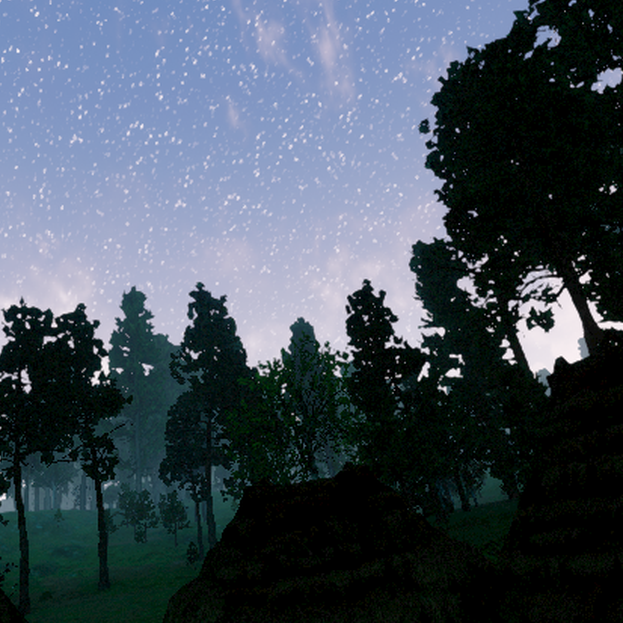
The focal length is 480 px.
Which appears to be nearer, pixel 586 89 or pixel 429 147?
pixel 586 89

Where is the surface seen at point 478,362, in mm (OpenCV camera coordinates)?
(23546, 7595, 69863)

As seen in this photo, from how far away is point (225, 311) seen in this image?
77.8 m

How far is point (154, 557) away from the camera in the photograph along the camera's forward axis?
2735 inches

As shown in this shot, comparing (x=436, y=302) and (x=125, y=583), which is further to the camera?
(x=436, y=302)

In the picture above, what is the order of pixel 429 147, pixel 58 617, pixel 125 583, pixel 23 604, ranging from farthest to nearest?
pixel 429 147 > pixel 125 583 > pixel 23 604 > pixel 58 617

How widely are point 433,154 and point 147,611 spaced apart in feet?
208

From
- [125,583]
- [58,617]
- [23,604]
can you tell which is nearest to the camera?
[58,617]

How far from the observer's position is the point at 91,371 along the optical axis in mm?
65239

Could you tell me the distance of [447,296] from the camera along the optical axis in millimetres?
76808

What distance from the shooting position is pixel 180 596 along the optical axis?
373 inches

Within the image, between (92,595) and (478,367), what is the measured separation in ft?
190

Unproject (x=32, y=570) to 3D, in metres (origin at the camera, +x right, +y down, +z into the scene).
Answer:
(-42.29, 39.45, 67.15)

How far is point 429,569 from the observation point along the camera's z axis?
29.5 feet

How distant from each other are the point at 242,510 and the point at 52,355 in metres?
59.5

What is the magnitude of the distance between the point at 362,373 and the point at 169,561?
4364 centimetres

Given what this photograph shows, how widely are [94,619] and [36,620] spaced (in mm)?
8266

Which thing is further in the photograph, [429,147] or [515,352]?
[429,147]

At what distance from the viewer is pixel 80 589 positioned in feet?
181

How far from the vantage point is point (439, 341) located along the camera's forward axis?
74.9m

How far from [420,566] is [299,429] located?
141 feet

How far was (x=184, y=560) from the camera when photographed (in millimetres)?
67431

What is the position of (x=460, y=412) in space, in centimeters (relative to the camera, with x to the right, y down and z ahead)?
(1785, 1240, 5865)
